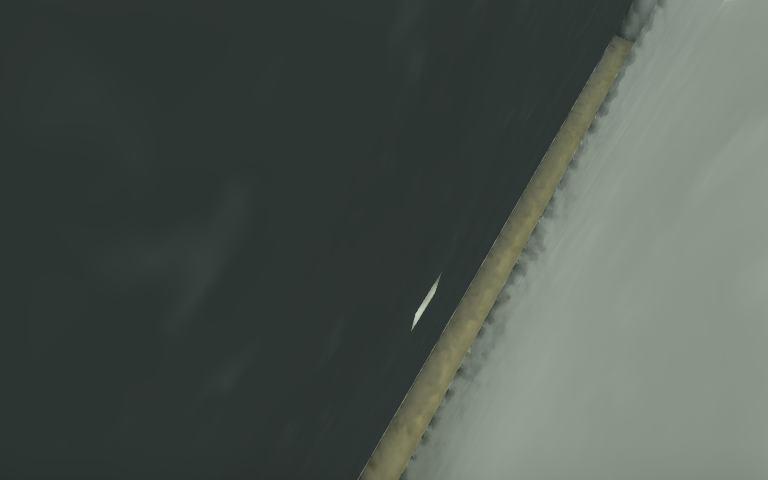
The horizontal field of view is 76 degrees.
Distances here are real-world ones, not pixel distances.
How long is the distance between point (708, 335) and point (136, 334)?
0.139 metres

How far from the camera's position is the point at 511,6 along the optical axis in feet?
1.025

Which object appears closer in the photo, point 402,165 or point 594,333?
point 594,333

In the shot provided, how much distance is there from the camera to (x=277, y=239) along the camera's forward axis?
6.89 inches

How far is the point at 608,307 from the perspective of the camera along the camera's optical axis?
20.9cm

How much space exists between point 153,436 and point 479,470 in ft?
0.669

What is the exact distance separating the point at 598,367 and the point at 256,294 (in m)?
0.128

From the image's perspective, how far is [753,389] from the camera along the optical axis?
3.34 inches

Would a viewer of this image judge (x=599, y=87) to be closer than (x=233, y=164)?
No

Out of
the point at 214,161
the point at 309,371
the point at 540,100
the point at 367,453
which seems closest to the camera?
the point at 214,161

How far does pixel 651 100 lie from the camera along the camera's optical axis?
465mm

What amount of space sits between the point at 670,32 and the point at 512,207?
1297 millimetres

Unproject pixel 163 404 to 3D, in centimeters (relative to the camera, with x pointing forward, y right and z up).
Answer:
(16.0, -7.2, -5.4)

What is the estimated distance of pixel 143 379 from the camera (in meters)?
0.141

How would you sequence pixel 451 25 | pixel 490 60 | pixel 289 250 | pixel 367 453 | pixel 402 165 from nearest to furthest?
pixel 289 250, pixel 451 25, pixel 402 165, pixel 490 60, pixel 367 453

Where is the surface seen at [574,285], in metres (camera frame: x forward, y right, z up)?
(0.324, 0.126, -0.030)

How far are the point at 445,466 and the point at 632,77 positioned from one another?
0.893m

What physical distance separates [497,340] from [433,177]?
0.439 m

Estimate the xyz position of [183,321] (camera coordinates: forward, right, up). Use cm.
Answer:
(14.5, -6.0, -2.4)

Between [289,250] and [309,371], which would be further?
[309,371]

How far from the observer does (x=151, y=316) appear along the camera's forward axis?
0.425ft

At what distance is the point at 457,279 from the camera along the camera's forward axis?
114.7cm

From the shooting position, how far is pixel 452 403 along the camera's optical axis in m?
0.998
